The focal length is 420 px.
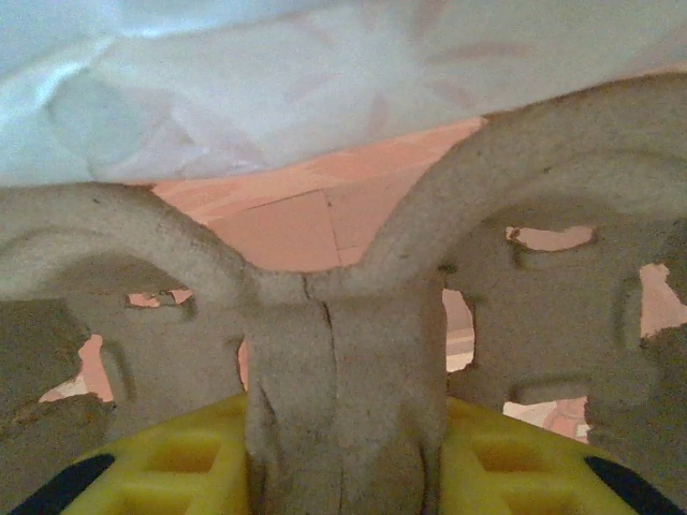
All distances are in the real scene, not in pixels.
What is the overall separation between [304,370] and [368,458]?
0.65 inches

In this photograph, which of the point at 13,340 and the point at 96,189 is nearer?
the point at 96,189

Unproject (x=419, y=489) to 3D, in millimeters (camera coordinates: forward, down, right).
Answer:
(64, 36, 11)

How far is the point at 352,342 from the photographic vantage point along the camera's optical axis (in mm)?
65

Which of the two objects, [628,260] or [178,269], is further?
[628,260]

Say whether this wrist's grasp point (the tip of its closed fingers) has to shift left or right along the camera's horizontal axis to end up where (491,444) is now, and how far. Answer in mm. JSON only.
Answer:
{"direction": "right", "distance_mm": 24}

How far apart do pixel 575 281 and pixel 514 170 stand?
6.1 cm

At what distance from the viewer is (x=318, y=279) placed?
6.5 cm

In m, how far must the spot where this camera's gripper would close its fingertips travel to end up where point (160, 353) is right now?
0.052

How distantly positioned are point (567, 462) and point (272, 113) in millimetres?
67

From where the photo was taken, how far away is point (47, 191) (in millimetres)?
61

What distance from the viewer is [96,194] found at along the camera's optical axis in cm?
6.1

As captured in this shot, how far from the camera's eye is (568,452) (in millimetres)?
65

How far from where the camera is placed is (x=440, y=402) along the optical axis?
0.068 m

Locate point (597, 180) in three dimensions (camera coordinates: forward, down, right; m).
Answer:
(0.067, -0.012, 0.040)

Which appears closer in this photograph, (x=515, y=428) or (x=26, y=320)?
(x=515, y=428)

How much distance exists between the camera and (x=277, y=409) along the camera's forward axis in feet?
0.215

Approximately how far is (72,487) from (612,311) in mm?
122

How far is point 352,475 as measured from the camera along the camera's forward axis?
0.064 meters

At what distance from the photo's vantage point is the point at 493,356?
0.109 m

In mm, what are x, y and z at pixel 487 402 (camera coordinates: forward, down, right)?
(110, 39, 37)

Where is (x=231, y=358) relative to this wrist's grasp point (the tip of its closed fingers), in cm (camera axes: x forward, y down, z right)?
(1.3, -0.8, -3.0)

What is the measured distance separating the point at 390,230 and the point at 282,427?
0.035 meters

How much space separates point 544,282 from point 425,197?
2.38 inches
